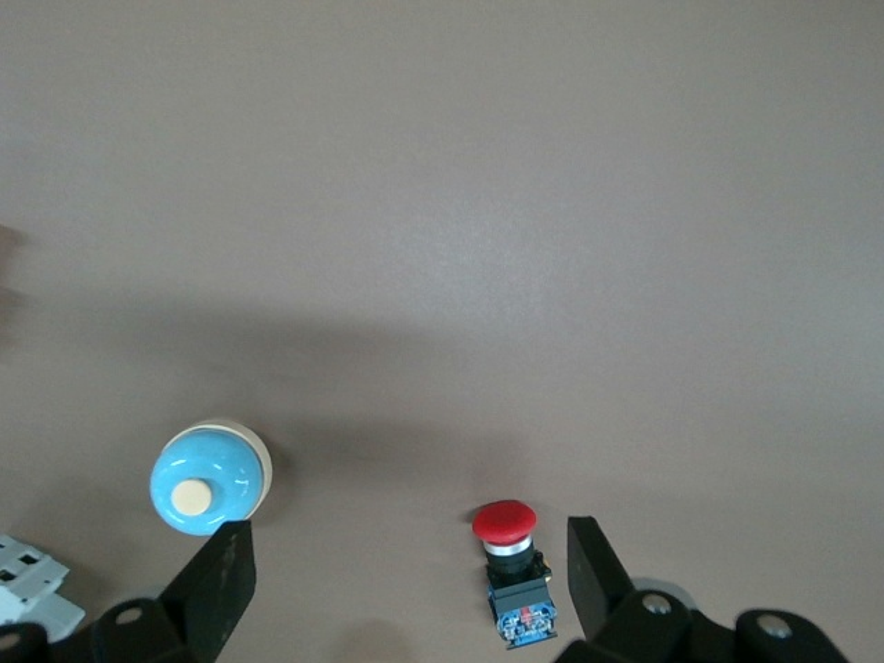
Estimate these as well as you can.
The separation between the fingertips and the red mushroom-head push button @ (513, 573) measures 18 cm.
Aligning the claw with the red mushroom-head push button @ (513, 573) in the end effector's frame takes 5 cm to the right and 10 cm down.
